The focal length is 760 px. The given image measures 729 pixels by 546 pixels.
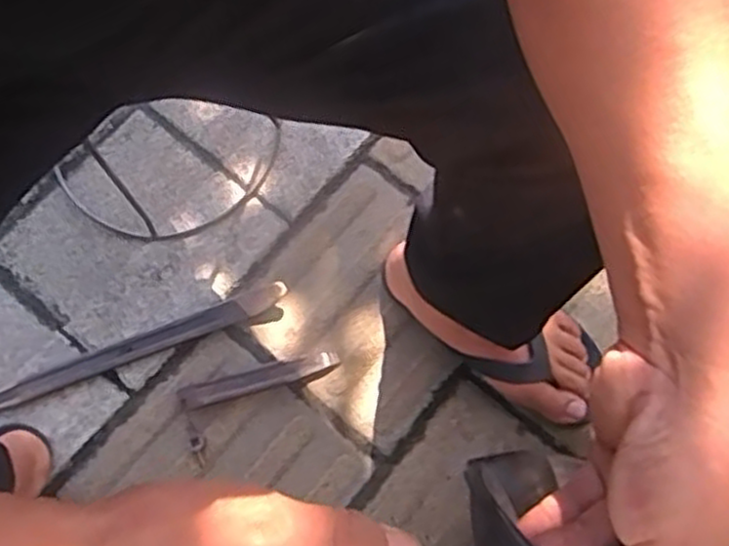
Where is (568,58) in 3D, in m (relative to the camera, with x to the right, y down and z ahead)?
(0.081, -0.086, 0.298)

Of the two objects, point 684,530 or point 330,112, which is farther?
point 330,112

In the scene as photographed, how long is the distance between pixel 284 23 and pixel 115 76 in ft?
0.428

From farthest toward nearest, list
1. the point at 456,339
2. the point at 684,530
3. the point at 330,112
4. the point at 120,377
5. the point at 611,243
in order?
the point at 120,377 > the point at 456,339 > the point at 330,112 > the point at 611,243 > the point at 684,530

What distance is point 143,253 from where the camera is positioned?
84.9 cm

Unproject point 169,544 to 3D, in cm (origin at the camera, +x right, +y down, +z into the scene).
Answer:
(-6.8, 9.5, 26.5)

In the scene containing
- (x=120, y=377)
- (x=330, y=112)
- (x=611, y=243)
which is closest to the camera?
(x=611, y=243)

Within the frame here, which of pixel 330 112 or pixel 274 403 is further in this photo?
pixel 274 403

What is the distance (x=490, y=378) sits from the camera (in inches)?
29.40

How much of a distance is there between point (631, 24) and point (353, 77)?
0.199m

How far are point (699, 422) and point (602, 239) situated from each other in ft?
0.278

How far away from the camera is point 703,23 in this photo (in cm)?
27.2

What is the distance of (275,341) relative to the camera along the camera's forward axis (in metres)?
0.815

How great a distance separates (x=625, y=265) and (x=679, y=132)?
57 millimetres

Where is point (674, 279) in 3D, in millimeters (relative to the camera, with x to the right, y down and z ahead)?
(117, 2, 282)

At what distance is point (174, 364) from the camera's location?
0.812 metres

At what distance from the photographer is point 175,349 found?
818 mm

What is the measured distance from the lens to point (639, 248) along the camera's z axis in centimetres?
29.3

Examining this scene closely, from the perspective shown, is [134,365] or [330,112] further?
[134,365]

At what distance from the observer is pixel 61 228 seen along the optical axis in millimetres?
862

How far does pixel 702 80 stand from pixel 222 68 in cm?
32.6

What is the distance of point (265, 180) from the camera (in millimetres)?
870

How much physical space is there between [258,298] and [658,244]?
1.892 ft
